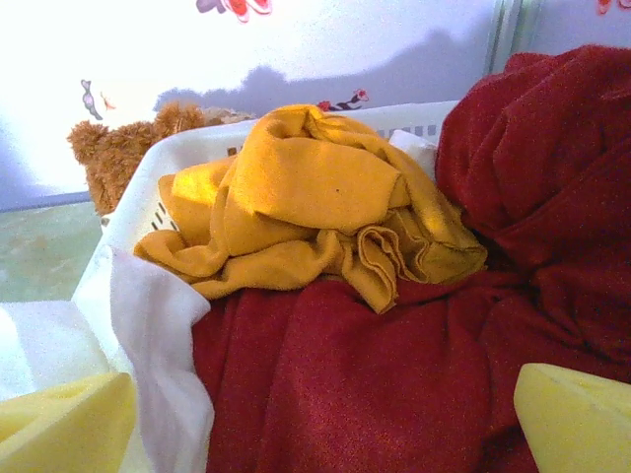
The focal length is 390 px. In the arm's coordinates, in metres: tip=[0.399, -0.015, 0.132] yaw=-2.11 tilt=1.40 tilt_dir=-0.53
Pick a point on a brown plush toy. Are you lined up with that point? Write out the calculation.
Brown plush toy: pixel (110, 155)
Spot straight below the gripper: (329, 430)
Error right in the image ~ -0.168 m
Error up in the image ~ 0.233 m
Image right, in the arm's axes = (cos(yaw), sin(yaw)) = (cos(-2.11), sin(-2.11)) = (-0.513, -0.858)
Image up, in the arm's axes = (-sin(yaw), cos(yaw)) = (0.858, -0.513)
Move = error right * image right + error up * image up = -0.168 * (-0.513, -0.858) + 0.233 * (0.858, -0.513) = (0.286, 0.025) m
Target = tip + move = (0.399, -0.015) + (0.286, 0.025) = (0.685, 0.010) m
Distance to move = sqrt(0.286**2 + 0.025**2) = 0.287 m
Lined up (within 0.02 m)? 0.287 >= 0.02, so no
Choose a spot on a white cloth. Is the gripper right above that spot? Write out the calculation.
White cloth: pixel (128, 322)
Spot straight below the gripper: (329, 430)
Error right in the image ~ -0.060 m
Error up in the image ~ 0.027 m
Image right, in the arm's axes = (cos(yaw), sin(yaw)) = (cos(-2.11), sin(-2.11)) = (-0.513, -0.858)
Image up, in the arm's axes = (-sin(yaw), cos(yaw)) = (0.858, -0.513)
Move = error right * image right + error up * image up = -0.060 * (-0.513, -0.858) + 0.027 * (0.858, -0.513) = (0.054, 0.038) m
Target = tip + move = (0.399, -0.015) + (0.054, 0.038) = (0.453, 0.023) m
Distance to move = sqrt(0.054**2 + 0.038**2) = 0.066 m
Lined up (within 0.02 m)? 0.066 >= 0.02, so no
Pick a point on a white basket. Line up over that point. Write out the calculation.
White basket: pixel (141, 214)
Spot straight below the gripper: (329, 430)
Error right in the image ~ -0.095 m
Error up in the image ~ 0.116 m
Image right, in the arm's axes = (cos(yaw), sin(yaw)) = (cos(-2.11), sin(-2.11)) = (-0.513, -0.858)
Image up, in the arm's axes = (-sin(yaw), cos(yaw)) = (0.858, -0.513)
Move = error right * image right + error up * image up = -0.095 * (-0.513, -0.858) + 0.116 * (0.858, -0.513) = (0.148, 0.022) m
Target = tip + move = (0.399, -0.015) + (0.148, 0.022) = (0.547, 0.007) m
Distance to move = sqrt(0.148**2 + 0.022**2) = 0.150 m
Lined up before moving (within 0.02 m)? 0.150 >= 0.02, so no
